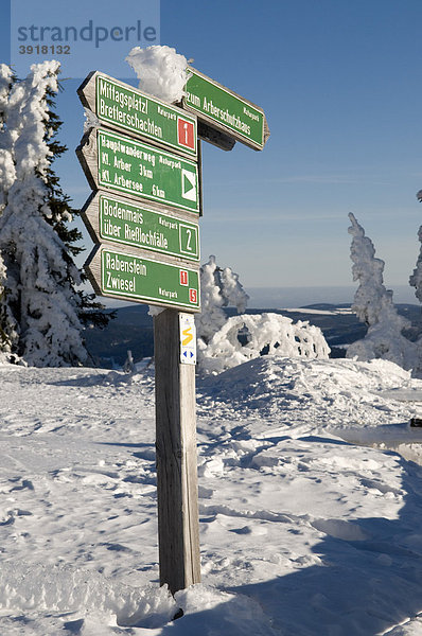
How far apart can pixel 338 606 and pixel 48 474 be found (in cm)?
470

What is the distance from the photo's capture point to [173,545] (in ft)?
14.4

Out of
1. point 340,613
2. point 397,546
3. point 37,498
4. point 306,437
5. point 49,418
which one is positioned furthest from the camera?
point 49,418

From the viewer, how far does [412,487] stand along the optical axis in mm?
8094

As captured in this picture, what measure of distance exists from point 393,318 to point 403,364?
2044 mm

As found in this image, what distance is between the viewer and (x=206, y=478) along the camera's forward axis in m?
8.18

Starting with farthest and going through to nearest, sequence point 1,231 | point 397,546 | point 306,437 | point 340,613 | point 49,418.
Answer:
point 1,231 → point 49,418 → point 306,437 → point 397,546 → point 340,613

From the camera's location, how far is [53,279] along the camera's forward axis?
2539 centimetres

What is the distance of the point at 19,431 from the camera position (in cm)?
1130

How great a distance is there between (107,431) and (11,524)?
16.5ft

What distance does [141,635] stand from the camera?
3.74 meters

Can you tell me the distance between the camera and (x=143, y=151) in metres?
4.38

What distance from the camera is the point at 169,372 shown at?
4496mm

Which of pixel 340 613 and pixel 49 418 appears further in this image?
pixel 49 418

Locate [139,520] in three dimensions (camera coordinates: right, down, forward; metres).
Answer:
(-0.69, 1.96, 6.36)

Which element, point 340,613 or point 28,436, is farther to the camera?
point 28,436

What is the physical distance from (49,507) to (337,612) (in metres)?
3.47

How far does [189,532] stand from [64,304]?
2158 centimetres

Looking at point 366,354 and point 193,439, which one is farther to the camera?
point 366,354

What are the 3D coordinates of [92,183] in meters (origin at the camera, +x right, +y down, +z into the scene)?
(-0.74, -0.83, 4.09)

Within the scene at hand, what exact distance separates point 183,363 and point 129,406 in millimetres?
9589

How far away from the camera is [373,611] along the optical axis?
14.6ft

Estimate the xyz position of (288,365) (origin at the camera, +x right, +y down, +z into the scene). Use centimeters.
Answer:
(183, 111, 1547)
